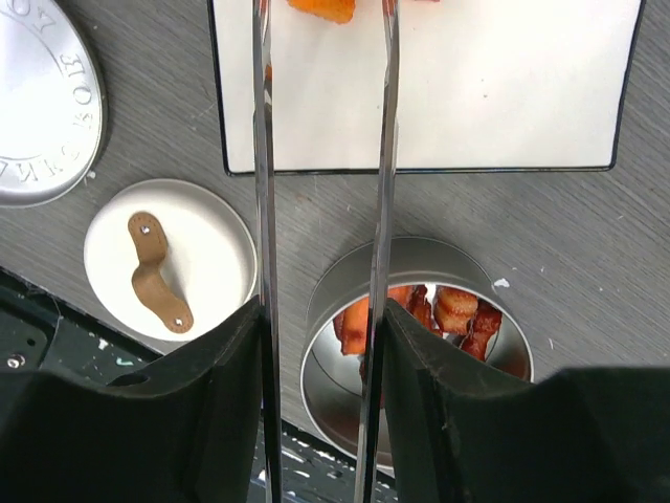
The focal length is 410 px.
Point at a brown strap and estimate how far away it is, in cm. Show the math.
Position in the image: (154, 293)
Endpoints: (133, 215), (173, 331)
Size in pixels = sqrt((173 - 133)**2 + (331 - 215)**2) = 123 px
Physical size ~ 7.9 cm
Depth = focal length * physical size / size in pixels = 410 * 7.9 / 123 = 26.3 cm
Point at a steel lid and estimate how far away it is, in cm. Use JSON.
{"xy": [52, 99], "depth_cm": 24.0}
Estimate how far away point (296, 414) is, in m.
0.33
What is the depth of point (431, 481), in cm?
7.1
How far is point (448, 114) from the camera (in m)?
0.23
